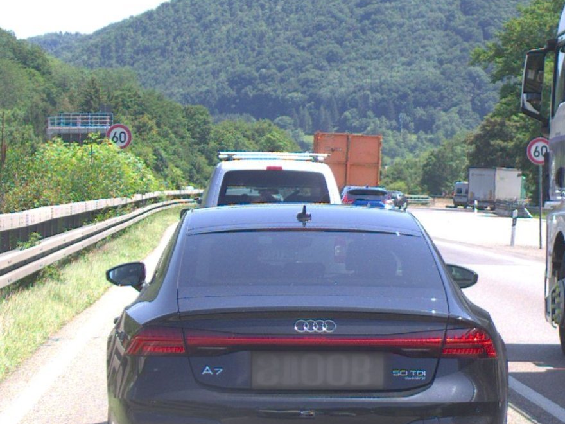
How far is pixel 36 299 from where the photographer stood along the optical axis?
23.6 m

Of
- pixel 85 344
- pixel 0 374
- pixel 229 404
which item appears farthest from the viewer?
pixel 85 344

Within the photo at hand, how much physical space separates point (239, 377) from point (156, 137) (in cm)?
5232

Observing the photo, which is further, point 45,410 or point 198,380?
point 45,410

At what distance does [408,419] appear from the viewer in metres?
9.25

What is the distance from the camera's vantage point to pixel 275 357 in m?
9.21

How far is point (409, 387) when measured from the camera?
30.6 feet

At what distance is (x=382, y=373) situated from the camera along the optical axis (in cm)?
929

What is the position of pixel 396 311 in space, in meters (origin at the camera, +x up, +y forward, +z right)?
(-0.42, 9.33, 0.48)

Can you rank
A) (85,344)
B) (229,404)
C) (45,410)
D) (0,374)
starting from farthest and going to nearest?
(85,344) → (0,374) → (45,410) → (229,404)

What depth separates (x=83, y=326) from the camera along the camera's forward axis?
22864 millimetres

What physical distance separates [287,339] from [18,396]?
682 cm

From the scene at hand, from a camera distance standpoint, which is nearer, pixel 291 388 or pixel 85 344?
pixel 291 388

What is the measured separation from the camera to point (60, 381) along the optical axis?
1687 centimetres

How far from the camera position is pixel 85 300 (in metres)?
26.2

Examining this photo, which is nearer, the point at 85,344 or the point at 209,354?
the point at 209,354

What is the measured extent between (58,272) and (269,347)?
1814 centimetres

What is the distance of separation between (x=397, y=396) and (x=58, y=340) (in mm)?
11603

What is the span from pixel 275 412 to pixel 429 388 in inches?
26.0

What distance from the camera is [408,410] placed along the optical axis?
9281mm

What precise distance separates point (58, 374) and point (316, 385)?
8394 mm

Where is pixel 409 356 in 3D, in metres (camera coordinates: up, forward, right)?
(-0.61, 9.30, 0.54)

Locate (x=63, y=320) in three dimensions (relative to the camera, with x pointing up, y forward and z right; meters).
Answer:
(-1.09, 22.22, -2.21)
